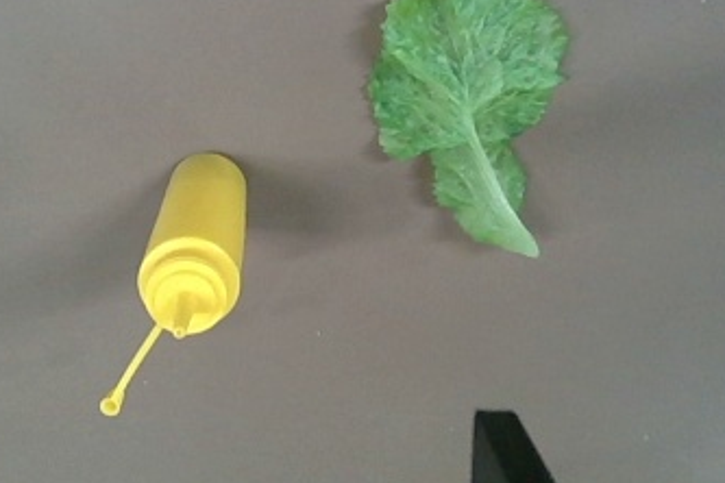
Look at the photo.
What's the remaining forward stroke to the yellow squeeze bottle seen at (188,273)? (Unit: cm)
It's 21.6 centimetres.
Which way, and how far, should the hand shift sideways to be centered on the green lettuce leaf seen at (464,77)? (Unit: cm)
That's 11.5 centimetres right.
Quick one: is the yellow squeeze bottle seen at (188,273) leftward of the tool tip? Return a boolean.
True
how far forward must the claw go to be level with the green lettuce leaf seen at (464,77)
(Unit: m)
0.328 metres in the pointing direction.
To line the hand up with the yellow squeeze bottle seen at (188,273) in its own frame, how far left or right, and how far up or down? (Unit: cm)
It's 3.2 centimetres left and 3.3 centimetres down in the gripper's frame.
